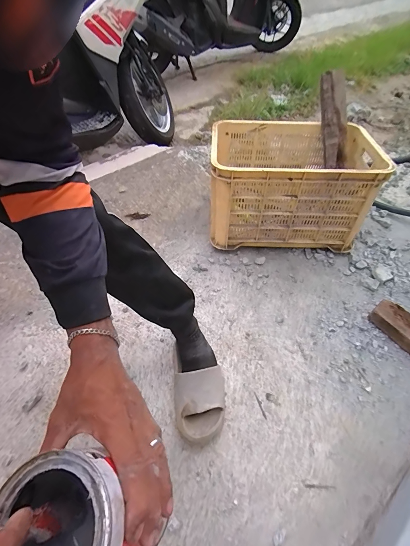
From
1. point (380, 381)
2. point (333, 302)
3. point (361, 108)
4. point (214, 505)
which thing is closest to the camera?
point (214, 505)

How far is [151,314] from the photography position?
59.4cm

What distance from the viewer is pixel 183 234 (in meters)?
1.104

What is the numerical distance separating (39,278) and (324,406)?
2.262 feet

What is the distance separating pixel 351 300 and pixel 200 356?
20.28 inches

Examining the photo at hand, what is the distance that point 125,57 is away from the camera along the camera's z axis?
1.391 metres

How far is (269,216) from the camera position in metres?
0.925

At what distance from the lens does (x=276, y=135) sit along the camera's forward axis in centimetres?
106.6

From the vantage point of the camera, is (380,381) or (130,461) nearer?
(130,461)

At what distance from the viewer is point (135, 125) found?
150.1 cm

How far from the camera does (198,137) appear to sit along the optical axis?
6.129 feet

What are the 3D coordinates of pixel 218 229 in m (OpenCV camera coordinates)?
(0.046, -0.152, 0.985)

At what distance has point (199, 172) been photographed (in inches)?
53.11

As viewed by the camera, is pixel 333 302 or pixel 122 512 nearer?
pixel 122 512

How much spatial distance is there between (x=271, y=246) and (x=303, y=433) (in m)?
0.584

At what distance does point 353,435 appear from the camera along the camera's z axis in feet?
2.166

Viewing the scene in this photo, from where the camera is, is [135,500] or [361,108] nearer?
[135,500]

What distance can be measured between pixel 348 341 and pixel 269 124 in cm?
78.0

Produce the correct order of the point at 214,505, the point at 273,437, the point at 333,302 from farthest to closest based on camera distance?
the point at 333,302 → the point at 273,437 → the point at 214,505

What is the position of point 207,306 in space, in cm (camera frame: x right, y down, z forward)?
(0.9, 10.5, 88.7)

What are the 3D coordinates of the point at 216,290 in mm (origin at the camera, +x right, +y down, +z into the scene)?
(38, 57, 931)

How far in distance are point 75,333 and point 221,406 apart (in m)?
0.453

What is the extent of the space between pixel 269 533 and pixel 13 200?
72.0 cm
